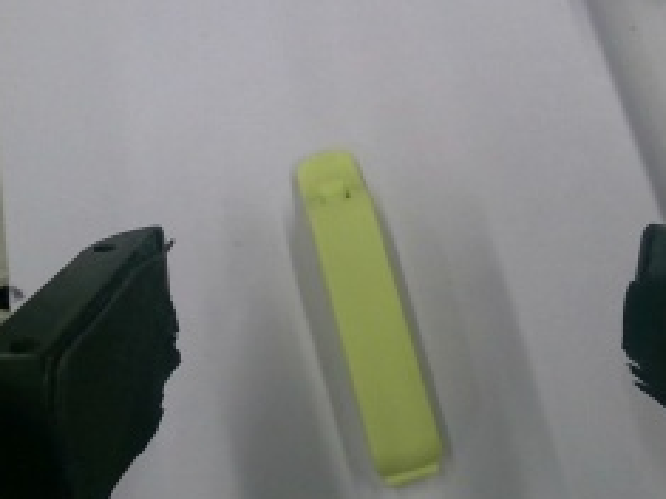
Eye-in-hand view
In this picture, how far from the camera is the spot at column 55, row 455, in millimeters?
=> approximately 65 millimeters
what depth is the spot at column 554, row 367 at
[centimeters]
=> approximately 12.7 centimeters
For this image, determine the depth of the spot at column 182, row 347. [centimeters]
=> approximately 13.0 centimeters
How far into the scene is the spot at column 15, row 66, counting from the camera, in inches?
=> approximately 5.6 inches
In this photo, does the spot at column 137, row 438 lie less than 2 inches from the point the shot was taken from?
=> no
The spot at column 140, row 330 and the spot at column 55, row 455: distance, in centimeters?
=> approximately 2.1 centimeters
